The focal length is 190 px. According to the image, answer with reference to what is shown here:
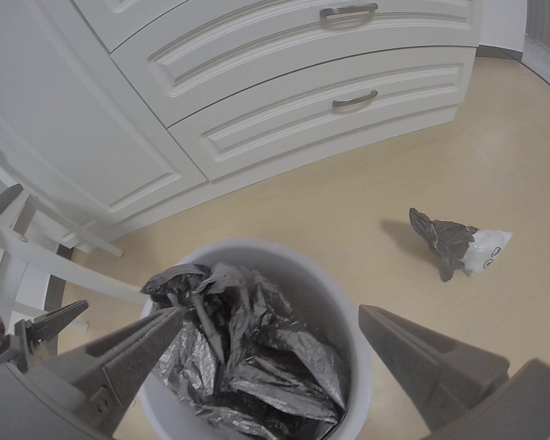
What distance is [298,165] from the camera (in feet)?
1.708

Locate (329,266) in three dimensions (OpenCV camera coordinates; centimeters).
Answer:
(11.3, 9.5, 38.3)

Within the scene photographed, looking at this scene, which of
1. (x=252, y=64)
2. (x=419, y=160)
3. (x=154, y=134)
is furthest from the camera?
(x=419, y=160)

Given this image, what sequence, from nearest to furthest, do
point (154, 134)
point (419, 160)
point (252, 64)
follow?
point (252, 64) → point (154, 134) → point (419, 160)

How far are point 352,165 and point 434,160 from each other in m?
0.235

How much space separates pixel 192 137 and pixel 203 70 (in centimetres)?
14.6

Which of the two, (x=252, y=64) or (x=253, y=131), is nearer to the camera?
(x=252, y=64)

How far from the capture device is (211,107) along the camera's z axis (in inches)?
12.78

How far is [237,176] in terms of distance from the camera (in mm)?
508

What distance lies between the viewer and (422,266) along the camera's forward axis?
323 millimetres

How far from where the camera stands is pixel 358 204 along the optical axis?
428 mm

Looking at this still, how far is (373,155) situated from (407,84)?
0.204 meters

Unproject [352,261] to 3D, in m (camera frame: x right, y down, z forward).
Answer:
(0.158, 0.084, 0.374)

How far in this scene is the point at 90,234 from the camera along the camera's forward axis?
46.5cm

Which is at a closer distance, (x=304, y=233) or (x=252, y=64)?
(x=252, y=64)

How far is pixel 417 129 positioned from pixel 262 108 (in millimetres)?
474

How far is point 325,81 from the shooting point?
12.67 inches

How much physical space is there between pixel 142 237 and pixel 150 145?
38.1 centimetres

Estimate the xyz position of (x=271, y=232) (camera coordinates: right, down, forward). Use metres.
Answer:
(-0.009, 0.029, 0.459)

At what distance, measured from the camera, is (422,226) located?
0.273 m

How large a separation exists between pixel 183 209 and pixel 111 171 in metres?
0.247

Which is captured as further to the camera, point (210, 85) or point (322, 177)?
point (322, 177)

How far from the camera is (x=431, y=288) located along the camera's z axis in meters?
0.297
